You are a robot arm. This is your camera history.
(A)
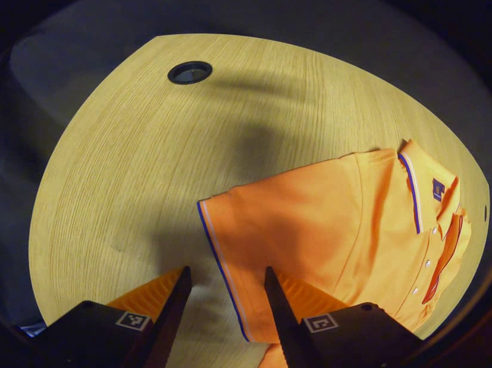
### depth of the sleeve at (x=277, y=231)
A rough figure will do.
It's 138 mm away.

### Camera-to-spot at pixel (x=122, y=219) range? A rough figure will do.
That's 129 mm.

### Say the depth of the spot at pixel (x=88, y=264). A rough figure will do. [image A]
It's about 113 mm away.

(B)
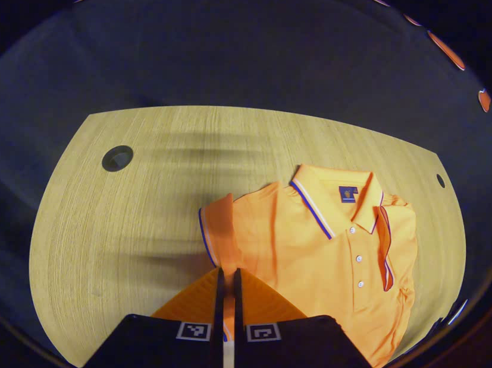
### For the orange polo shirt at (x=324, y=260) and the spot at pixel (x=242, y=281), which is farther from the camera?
The orange polo shirt at (x=324, y=260).

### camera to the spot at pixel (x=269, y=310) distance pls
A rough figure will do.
The spot at pixel (x=269, y=310) sits about 78 mm away.

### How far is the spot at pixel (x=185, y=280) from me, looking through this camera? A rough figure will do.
172 mm.

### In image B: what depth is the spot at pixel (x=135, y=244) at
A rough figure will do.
It's roughly 183 mm from the lens.

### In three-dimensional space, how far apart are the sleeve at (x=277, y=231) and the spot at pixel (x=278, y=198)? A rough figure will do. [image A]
Straight line: 28 mm.

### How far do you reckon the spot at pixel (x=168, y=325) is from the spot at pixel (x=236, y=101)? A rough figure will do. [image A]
That's roughly 202 mm.

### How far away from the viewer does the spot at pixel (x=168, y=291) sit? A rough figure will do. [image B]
Its depth is about 161 mm.

